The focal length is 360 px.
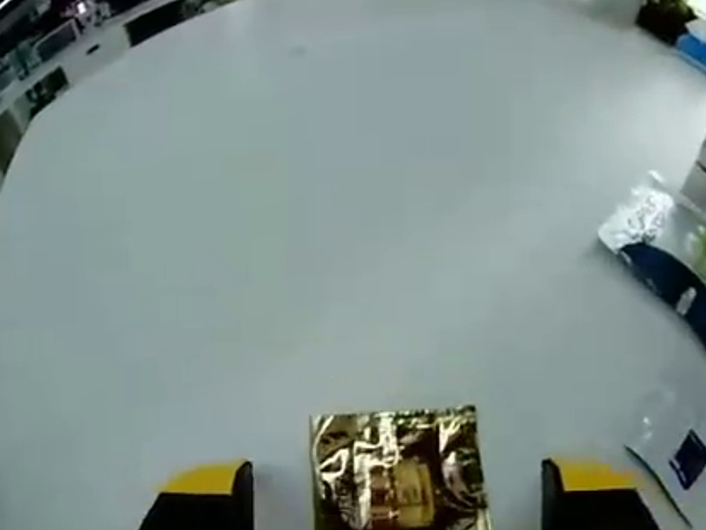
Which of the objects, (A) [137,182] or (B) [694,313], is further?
(A) [137,182]

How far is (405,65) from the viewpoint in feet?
0.997

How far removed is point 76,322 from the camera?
0.172 meters

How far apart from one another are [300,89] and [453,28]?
0.823ft

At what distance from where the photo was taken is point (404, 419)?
0.127 metres

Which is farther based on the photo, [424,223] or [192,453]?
[424,223]

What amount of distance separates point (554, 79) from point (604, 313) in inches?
10.70

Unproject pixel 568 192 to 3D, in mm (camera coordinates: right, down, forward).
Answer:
(129, -48, 190)

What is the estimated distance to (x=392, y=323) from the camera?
0.151m

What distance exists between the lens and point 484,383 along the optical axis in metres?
0.131

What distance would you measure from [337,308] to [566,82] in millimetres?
327

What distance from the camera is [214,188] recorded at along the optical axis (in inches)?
8.60

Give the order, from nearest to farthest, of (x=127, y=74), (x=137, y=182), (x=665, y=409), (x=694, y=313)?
(x=665, y=409)
(x=694, y=313)
(x=137, y=182)
(x=127, y=74)

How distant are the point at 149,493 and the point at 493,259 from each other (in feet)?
0.632

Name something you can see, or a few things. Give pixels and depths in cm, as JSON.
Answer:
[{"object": "white tabletop", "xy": [318, 197], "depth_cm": 20.1}, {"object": "gold foil sachet", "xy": [400, 493], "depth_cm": 11.0}]

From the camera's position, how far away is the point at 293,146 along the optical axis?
0.770ft

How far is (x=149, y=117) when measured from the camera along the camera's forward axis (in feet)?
1.029

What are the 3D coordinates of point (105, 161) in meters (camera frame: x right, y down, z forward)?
(-0.237, -0.106, 0.277)
